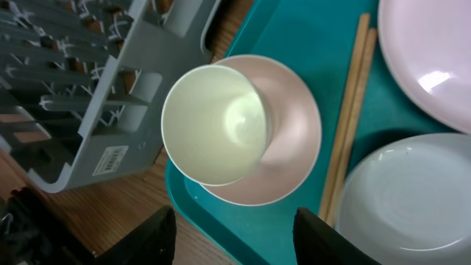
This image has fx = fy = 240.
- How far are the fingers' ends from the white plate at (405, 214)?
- The fingertips are 0.17 meters from the white plate at (405, 214).
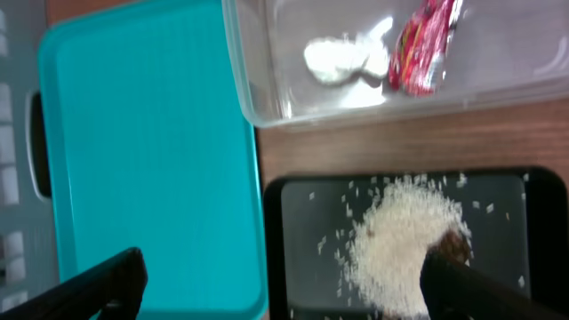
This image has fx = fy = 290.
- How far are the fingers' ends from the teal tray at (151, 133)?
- The fingertips are 0.34 meters from the teal tray at (151, 133).
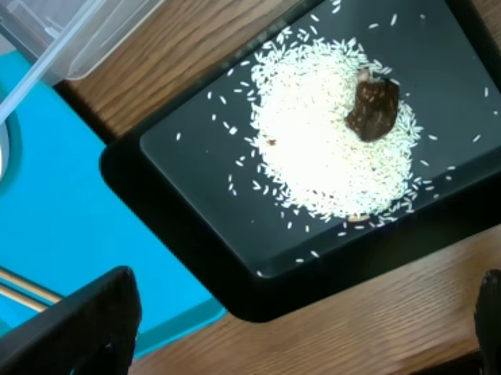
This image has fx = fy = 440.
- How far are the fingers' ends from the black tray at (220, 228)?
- The fingertips are 0.29 meters from the black tray at (220, 228).
